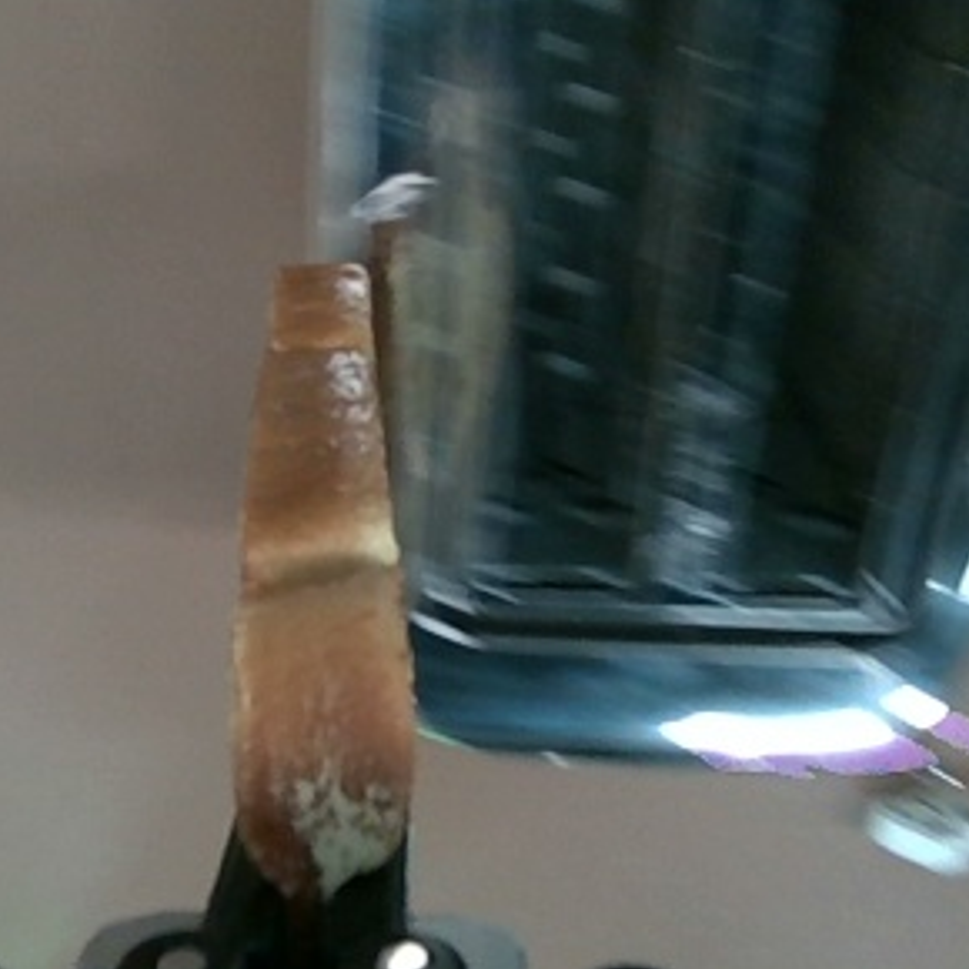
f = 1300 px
need width of the bread at (x=322, y=726)
(Unit: centimetres) Number only. Answer: 1.7
Give the depth of the bread at (x=322, y=726) relative to the camera. (Unit: centimetres) Number only. Answer: 12.8
